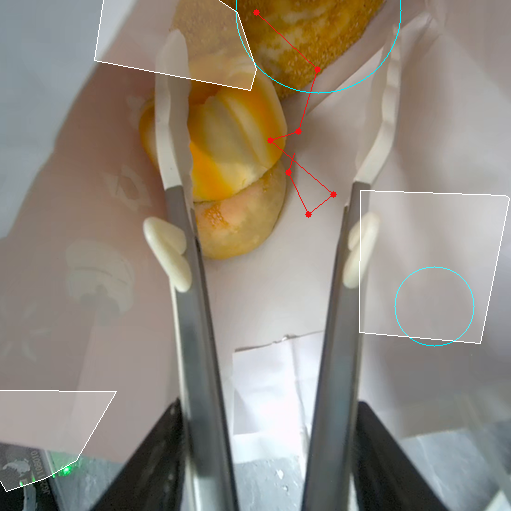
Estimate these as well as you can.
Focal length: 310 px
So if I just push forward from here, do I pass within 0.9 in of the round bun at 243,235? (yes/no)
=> yes
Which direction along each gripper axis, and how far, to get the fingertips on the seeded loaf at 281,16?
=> right: 0.4 in; up: 4.4 in; forward: 5.8 in
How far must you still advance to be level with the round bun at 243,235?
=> 4.8 in
